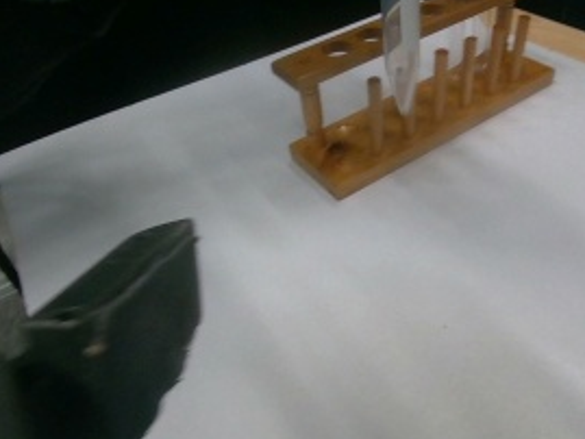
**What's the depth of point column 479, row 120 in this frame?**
Approximately 373 millimeters.

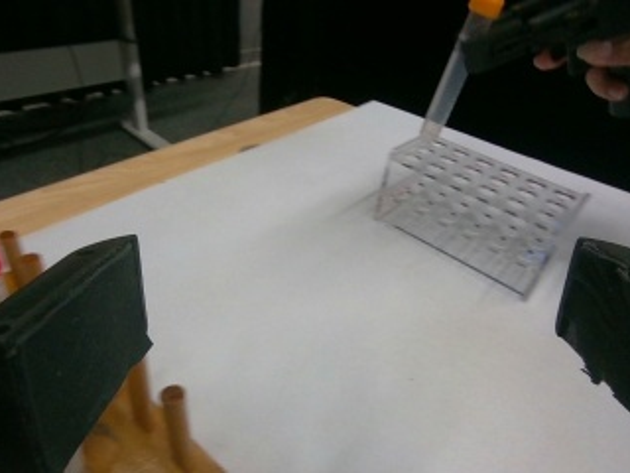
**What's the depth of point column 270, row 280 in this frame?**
Approximately 338 millimeters.

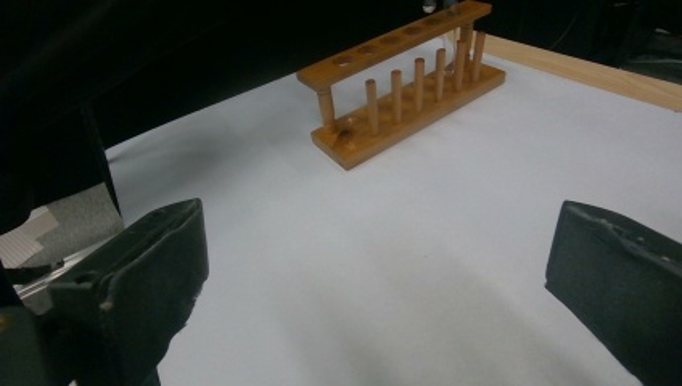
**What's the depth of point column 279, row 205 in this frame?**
Approximately 327 millimeters.

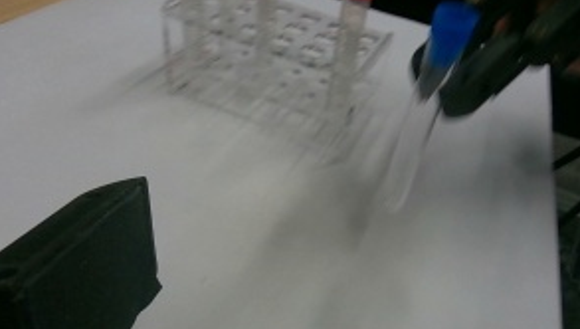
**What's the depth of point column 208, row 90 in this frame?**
Approximately 345 millimeters.

